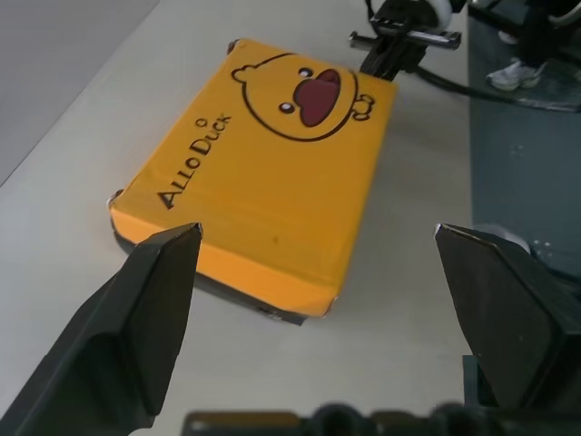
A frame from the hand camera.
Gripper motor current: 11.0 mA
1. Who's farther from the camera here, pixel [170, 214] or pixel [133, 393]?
Pixel [170, 214] is deeper.
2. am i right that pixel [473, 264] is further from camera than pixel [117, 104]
no
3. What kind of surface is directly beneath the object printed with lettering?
A plain, pale grey surface
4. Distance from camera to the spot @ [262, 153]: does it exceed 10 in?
no
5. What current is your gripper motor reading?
11.0 mA
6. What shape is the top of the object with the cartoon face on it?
It is roughly rectangular with rounded corners.
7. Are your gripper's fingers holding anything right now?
No, there is nothing between my gripper's fingers.
